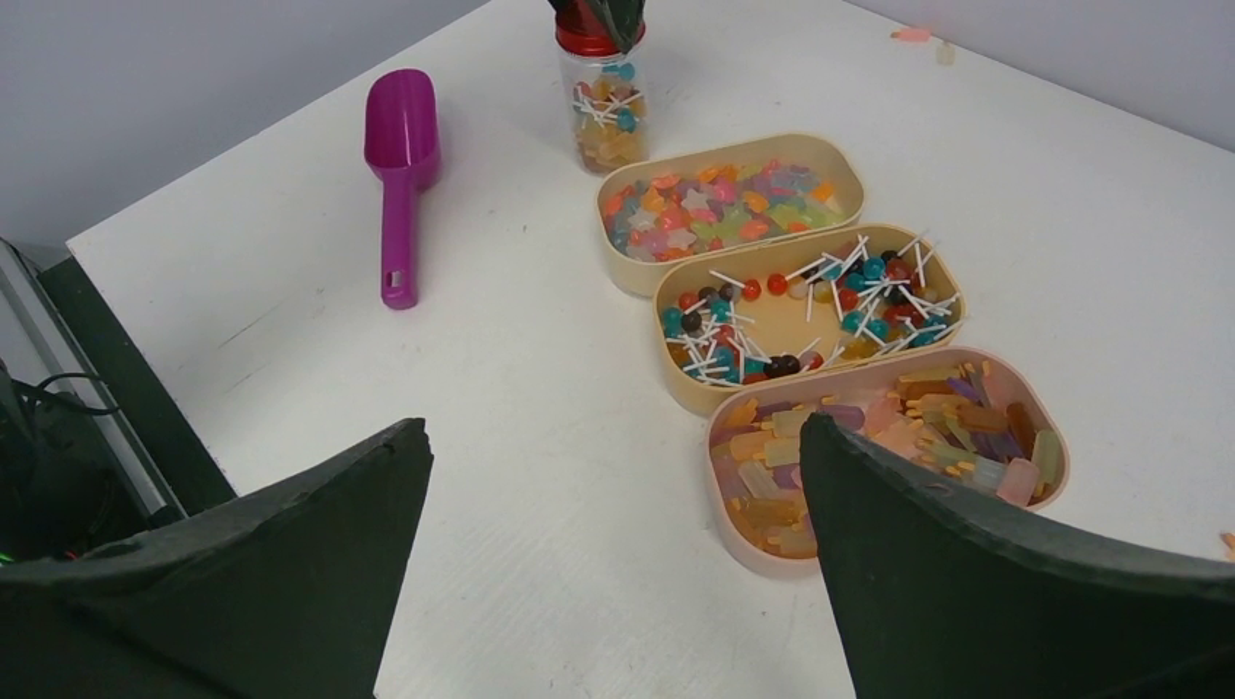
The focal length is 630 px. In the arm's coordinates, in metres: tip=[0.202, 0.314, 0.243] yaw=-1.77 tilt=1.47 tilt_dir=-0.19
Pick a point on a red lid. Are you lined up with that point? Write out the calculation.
Red lid: at (584, 40)
Spot straight below the gripper: (651, 619)
Error right in the picture ≈ -0.032 m
Error up in the picture ≈ 0.351 m
Picture right, in the arm's axes = (cos(yaw), sin(yaw)) = (cos(-1.77), sin(-1.77)) = (-0.198, -0.980)
Picture up, in the arm's axes = (-sin(yaw), cos(yaw)) = (0.980, -0.198)
Move = error right × picture right + error up × picture up = -0.032 × (-0.198, -0.980) + 0.351 × (0.980, -0.198) = (0.350, -0.038) m
Target = tip + move = (0.202, 0.314) + (0.350, -0.038) = (0.552, 0.276) m
Distance to move = √(0.350² + (-0.038)²) = 0.352 m
Lined up (within 0.02 m)? 0.352 ≥ 0.02, so no
